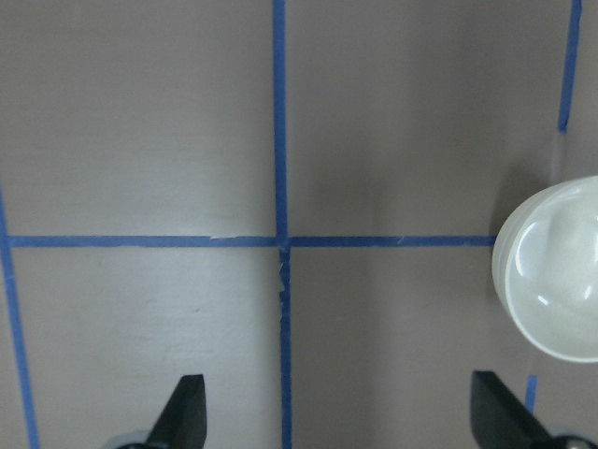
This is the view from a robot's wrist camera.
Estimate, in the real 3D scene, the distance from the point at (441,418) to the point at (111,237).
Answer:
approx. 35.5 cm
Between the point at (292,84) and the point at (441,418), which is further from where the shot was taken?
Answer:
the point at (441,418)
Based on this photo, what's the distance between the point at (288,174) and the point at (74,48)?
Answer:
approx. 19.7 cm
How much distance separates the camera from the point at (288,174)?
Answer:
approx. 37.2 cm
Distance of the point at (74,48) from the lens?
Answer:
approx. 34.4 cm
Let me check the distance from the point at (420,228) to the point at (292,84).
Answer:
approx. 16.7 cm
